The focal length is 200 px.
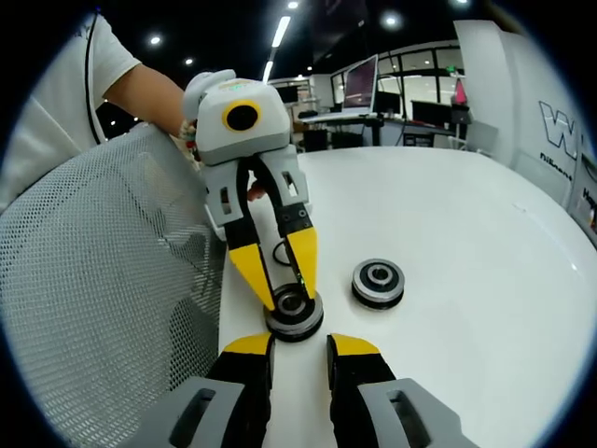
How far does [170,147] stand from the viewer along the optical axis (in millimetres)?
215

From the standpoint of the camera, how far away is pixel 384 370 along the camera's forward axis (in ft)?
0.217

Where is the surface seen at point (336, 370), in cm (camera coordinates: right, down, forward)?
(1.6, 5.8, 7.2)

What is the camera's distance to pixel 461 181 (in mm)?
328

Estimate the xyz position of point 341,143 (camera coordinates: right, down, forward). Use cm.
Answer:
(58.6, -135.6, 255.5)

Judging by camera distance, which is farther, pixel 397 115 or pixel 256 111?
pixel 397 115

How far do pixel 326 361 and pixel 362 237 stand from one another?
0.138m

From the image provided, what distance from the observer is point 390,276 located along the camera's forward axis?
135 mm

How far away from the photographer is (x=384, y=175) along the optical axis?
363mm

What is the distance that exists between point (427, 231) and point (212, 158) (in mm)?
237

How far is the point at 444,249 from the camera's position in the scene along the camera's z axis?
17.5 centimetres

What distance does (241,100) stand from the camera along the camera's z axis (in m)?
0.097

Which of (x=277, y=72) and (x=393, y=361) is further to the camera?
(x=277, y=72)

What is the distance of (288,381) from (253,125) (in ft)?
0.545

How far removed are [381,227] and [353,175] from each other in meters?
0.183

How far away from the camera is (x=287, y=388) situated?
97 mm

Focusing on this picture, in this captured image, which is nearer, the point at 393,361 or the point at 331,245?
the point at 393,361

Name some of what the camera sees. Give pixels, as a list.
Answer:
- dark ring [378, 300]
